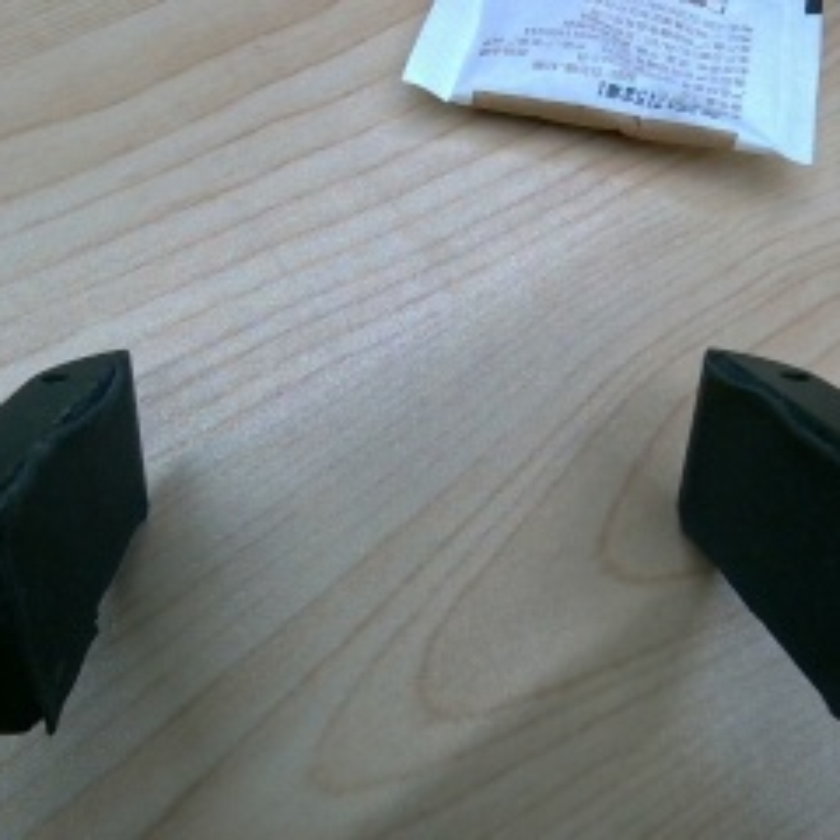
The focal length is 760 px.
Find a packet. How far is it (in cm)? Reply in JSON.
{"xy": [621, 68], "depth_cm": 12.7}
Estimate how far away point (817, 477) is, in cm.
6.5
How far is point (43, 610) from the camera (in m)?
0.070
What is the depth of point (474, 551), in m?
0.100
